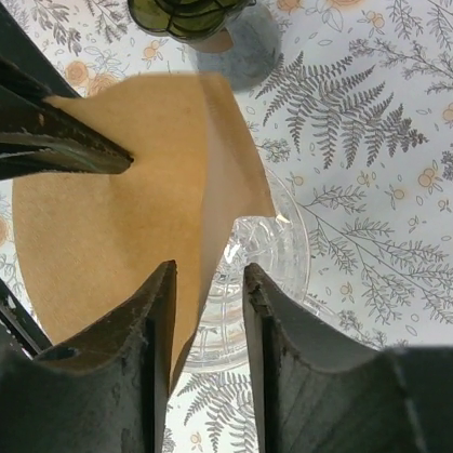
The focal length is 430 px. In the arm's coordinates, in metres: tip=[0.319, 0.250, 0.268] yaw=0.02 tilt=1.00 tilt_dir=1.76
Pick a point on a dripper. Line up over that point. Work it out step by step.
Dripper: pixel (272, 252)
Going straight down, the gripper lands at: (279, 266)
Offset right in the image ≈ -0.006 m
Offset up in the image ≈ 0.012 m
Image right, in the arm's axes = (cos(yaw), sin(yaw)) = (cos(0.02), sin(0.02)) = (1.000, 0.020)
Image up, in the arm's axes = (-sin(yaw), cos(yaw)) = (-0.020, 1.000)
Move = offset right * image right + offset up * image up = -0.006 * (1.000, 0.020) + 0.012 * (-0.020, 1.000) = (-0.006, 0.012) m
Target = tip + move = (0.319, 0.250) + (-0.006, 0.012) = (0.313, 0.262) m
Length of the move = sqrt((-0.006)^2 + 0.012^2) = 0.013 m
Lined up to begin with (within 0.02 m)? 0.013 < 0.02, so yes
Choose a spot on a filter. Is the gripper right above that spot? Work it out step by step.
Filter: pixel (118, 211)
Going straight down, the gripper lands at: (279, 266)
Offset right in the image ≈ -0.040 m
Offset up in the image ≈ 0.024 m
Image right, in the arm's axes = (cos(yaw), sin(yaw)) = (cos(0.02), sin(0.02)) = (1.000, 0.020)
Image up, in the arm's axes = (-sin(yaw), cos(yaw)) = (-0.020, 1.000)
Move = offset right * image right + offset up * image up = -0.040 * (1.000, 0.020) + 0.024 * (-0.020, 1.000) = (-0.040, 0.023) m
Target = tip + move = (0.319, 0.250) + (-0.040, 0.023) = (0.279, 0.273) m
Length of the move = sqrt((-0.040)^2 + 0.023^2) = 0.046 m
Lined up (within 0.02 m)? 0.046 >= 0.02, so no
